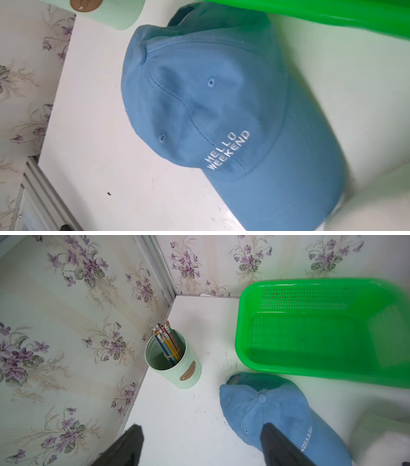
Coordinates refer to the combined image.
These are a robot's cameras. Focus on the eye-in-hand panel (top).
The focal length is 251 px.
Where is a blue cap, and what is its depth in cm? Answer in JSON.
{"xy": [213, 105], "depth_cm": 21.5}
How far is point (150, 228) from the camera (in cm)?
37.5
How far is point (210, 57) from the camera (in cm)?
20.5
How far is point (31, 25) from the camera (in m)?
0.513
